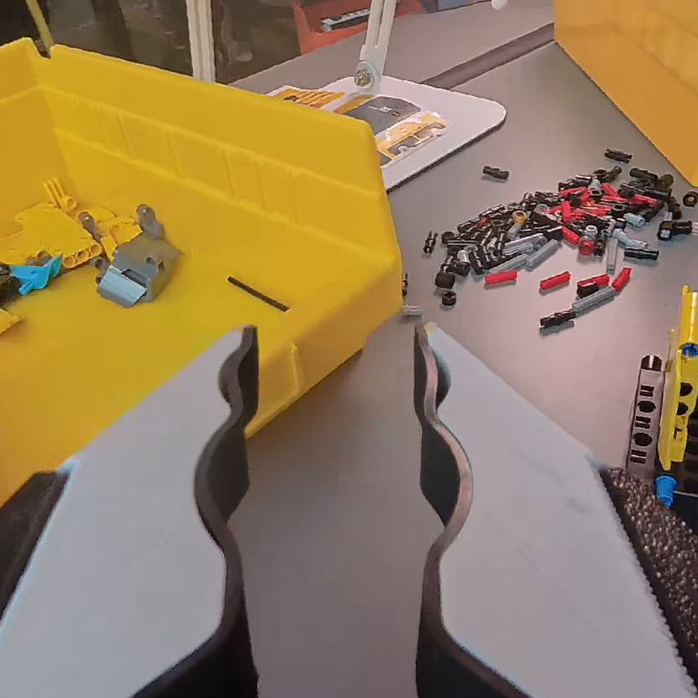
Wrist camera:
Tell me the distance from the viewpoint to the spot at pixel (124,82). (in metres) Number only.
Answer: 0.363
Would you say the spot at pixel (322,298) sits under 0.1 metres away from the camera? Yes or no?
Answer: No.
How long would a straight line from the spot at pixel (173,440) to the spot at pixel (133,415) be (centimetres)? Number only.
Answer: 1.1
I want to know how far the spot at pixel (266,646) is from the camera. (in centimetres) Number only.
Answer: 21.4
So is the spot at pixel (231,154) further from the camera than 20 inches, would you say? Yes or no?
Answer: No.
